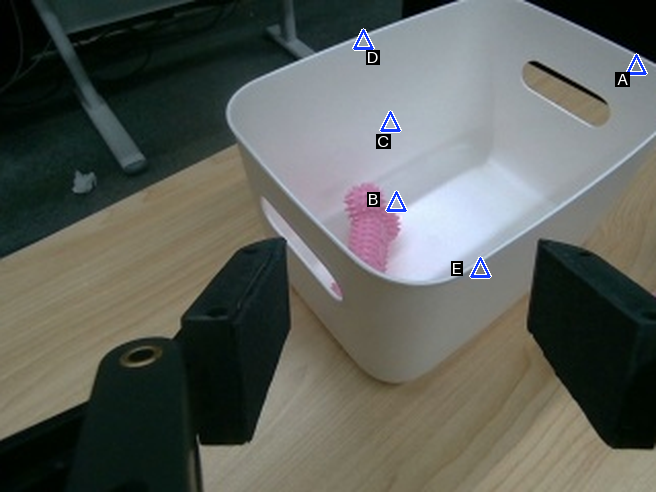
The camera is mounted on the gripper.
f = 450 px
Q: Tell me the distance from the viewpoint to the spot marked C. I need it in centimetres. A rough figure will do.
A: about 38 cm
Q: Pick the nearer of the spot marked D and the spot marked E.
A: the spot marked E
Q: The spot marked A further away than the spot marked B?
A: nope
